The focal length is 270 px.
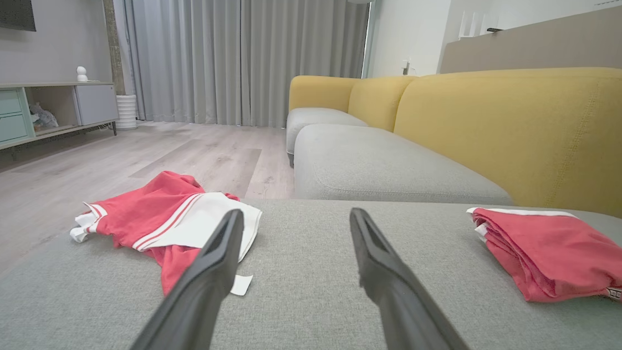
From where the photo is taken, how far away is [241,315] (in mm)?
226

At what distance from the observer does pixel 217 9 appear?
3.284 meters

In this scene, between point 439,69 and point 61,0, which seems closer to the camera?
point 439,69

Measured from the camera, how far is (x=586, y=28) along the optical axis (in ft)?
3.122

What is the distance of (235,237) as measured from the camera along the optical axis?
8.8 cm

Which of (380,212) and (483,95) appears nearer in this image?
(380,212)

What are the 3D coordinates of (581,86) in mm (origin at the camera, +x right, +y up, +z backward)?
(656, 214, -679)

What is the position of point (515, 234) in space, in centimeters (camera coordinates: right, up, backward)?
(22.7, -6.7, -30.4)

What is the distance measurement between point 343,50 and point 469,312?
3.749 meters

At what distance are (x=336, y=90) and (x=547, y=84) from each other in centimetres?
219.7

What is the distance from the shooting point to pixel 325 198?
698mm

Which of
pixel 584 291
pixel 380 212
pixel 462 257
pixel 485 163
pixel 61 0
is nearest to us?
pixel 584 291

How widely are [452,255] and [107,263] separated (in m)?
0.406

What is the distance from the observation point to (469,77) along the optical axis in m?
1.139

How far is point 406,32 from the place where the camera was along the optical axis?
2387 mm

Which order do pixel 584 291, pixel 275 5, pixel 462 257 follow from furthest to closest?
pixel 275 5 → pixel 462 257 → pixel 584 291

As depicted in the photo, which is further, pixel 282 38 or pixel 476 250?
pixel 282 38

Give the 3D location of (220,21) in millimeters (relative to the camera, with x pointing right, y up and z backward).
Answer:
(-1092, 1852, -3326)

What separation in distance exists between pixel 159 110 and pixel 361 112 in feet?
8.828

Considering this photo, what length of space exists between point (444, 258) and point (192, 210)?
315 mm

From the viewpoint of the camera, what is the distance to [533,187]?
2.462 ft

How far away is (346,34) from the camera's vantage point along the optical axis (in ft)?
11.578

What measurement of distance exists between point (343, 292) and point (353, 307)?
1.9 cm
